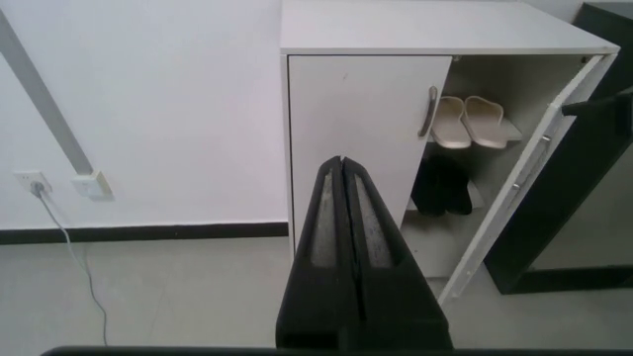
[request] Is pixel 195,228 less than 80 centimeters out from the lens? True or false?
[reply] False
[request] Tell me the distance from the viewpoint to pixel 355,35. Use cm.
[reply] 49.4 centimeters
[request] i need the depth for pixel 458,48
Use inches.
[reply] 18.9 inches
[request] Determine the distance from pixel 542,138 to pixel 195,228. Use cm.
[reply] 105.2 centimeters
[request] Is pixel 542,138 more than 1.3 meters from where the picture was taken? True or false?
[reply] False
